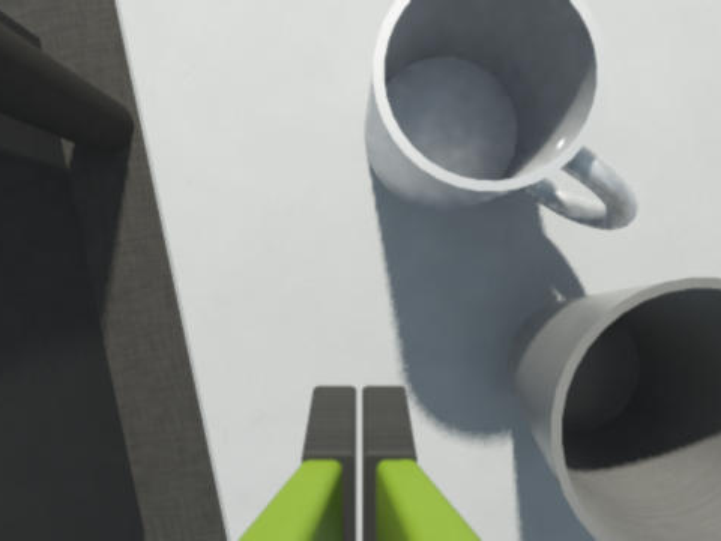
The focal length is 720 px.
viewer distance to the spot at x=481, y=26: 0.261 m
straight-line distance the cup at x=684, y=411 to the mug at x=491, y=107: 0.144 m
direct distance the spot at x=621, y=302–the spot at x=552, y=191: 0.091 m
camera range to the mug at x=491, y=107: 0.306 m
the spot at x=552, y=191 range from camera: 0.281 m
